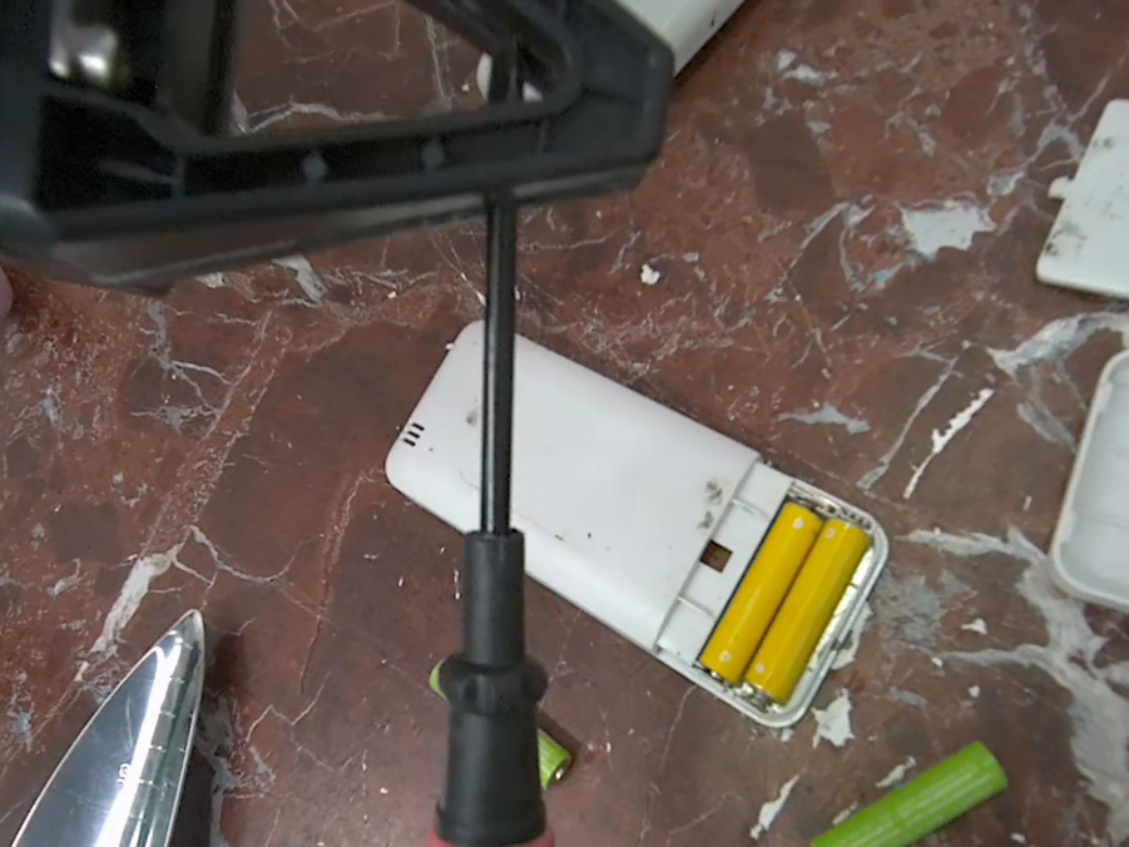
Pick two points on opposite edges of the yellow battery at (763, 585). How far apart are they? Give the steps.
Real size ~ 4.3 cm
Edge pixels: (716, 674), (806, 508)
Size in the image = sqrt((806 - 716)**2 + (674 - 508)**2) = 189 px
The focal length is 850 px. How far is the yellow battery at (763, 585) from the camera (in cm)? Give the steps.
Depth = focal length * real size / size in the image = 850 * 4.3 / 189 = 19.3 cm
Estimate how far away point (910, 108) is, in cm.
23.5
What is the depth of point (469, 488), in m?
0.231
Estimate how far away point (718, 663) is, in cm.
20.2
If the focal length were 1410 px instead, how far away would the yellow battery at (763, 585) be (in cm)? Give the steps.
Depth = focal length * real size / size in the image = 1410 * 4.3 / 189 = 32.1 cm
